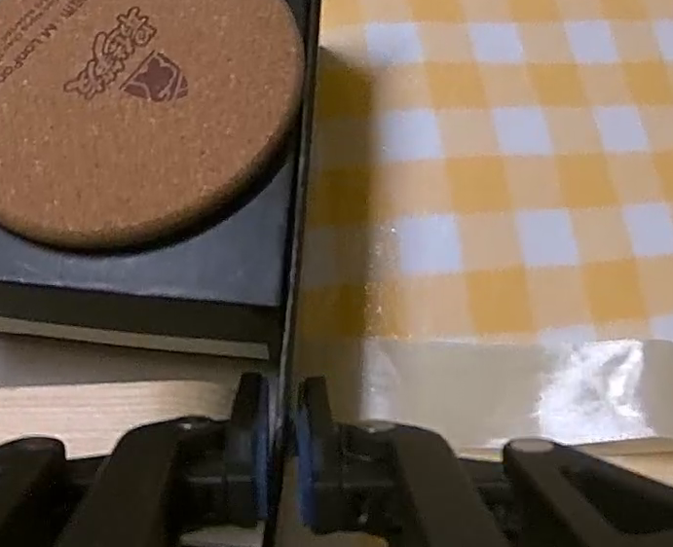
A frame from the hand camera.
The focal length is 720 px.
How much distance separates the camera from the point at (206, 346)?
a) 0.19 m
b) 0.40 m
a)
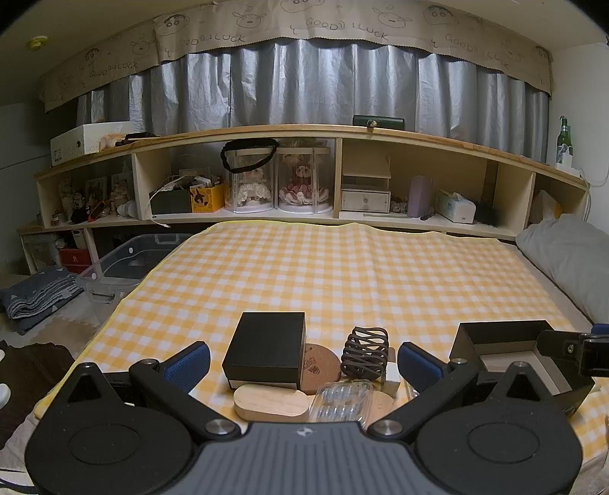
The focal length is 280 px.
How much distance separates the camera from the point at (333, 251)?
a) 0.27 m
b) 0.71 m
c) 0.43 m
b)
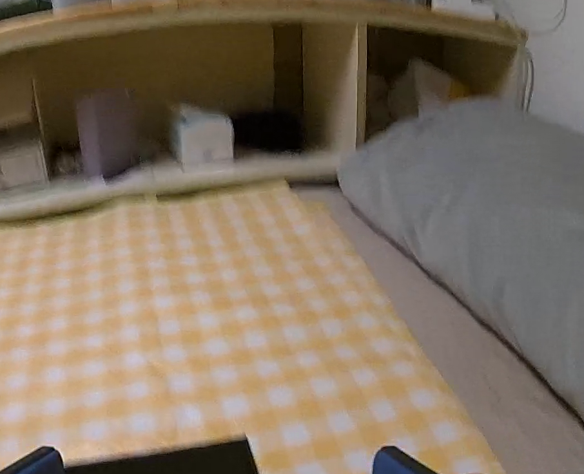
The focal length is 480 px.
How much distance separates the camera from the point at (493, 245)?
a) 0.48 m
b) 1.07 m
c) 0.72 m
a)
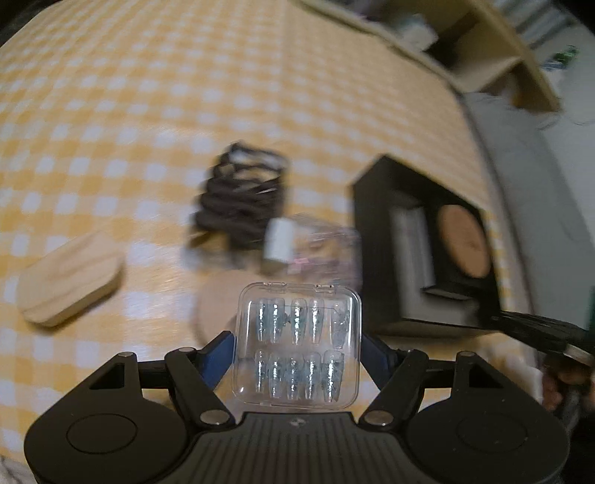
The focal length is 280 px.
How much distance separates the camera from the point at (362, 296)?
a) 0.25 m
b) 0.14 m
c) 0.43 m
a)
